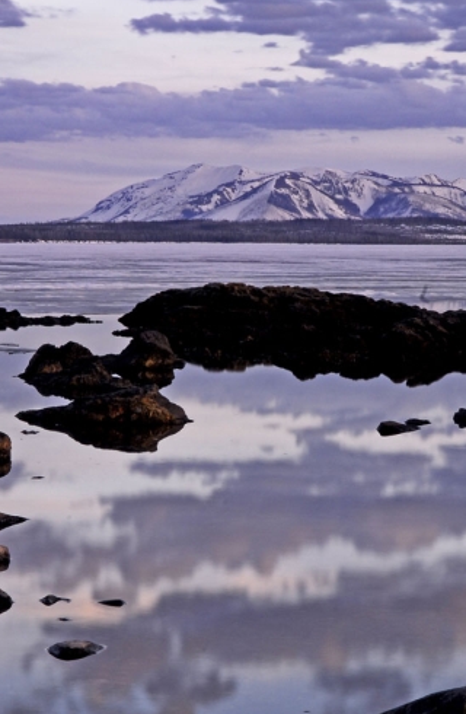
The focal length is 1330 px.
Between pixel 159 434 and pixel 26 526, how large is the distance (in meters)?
8.07

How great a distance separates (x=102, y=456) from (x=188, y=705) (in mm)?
11921

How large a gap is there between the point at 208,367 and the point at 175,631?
26.1 m

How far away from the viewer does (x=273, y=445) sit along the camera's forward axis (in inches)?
931

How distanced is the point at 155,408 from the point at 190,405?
353 cm

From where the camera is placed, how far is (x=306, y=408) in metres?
28.9

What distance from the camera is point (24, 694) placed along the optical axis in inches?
410

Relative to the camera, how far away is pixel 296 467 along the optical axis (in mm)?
21292

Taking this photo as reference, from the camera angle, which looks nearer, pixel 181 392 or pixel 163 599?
pixel 163 599

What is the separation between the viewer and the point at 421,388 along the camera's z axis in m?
33.0

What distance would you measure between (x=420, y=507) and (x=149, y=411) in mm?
8426

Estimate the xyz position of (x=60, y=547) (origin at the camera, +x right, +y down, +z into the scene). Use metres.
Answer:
(-1.99, 2.19, 15.37)

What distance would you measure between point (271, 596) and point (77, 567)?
2331 millimetres

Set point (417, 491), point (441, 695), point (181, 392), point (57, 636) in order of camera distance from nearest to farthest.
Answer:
point (441, 695)
point (57, 636)
point (417, 491)
point (181, 392)

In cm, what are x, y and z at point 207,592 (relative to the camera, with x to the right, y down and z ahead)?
(-26, 241, 1361)

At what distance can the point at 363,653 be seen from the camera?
11527mm

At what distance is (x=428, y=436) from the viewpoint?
2452 cm

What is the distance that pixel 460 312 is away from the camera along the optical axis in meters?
45.1

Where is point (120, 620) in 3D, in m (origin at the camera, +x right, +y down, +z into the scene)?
(-1.06, 2.47, 12.50)

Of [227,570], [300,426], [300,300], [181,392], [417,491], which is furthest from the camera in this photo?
[300,300]

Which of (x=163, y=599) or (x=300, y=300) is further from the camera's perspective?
(x=300, y=300)

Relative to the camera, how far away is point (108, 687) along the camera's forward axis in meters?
10.5
